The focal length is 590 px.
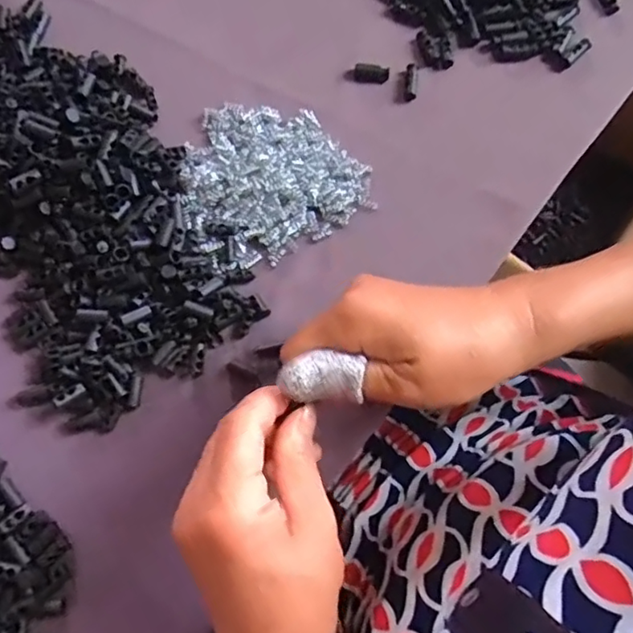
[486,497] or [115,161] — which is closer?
[486,497]

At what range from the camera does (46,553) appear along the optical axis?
32.8 cm

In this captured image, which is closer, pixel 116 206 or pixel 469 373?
pixel 469 373

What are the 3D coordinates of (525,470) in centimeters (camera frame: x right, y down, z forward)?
(10.6, 7.8, 29.8)

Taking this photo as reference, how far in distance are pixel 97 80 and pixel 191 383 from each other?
210mm

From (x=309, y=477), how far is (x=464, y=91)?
0.955 ft

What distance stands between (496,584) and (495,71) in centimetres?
33.9

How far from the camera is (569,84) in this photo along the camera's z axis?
419mm

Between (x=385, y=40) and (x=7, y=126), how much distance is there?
25.8cm

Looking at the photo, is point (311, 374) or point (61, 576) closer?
point (311, 374)

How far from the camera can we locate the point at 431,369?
0.266m

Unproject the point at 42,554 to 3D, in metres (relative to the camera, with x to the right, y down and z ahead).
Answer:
(-0.153, 0.133, 0.327)

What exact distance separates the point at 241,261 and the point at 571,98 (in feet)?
0.863

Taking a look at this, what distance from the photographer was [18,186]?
1.147 ft

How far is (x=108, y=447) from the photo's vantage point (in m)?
0.345

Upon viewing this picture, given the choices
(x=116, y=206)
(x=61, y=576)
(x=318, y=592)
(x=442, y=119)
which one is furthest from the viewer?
(x=442, y=119)

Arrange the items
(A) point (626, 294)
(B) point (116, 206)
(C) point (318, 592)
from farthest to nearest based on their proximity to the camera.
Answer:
1. (B) point (116, 206)
2. (A) point (626, 294)
3. (C) point (318, 592)

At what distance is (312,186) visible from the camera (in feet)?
1.230

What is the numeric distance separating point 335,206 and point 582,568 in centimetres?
24.7

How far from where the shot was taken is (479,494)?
29.9cm

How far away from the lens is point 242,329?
0.359 m

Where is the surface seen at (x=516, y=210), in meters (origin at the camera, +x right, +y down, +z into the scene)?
(0.131, -0.069, 0.383)

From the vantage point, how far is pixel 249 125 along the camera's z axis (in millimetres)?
389
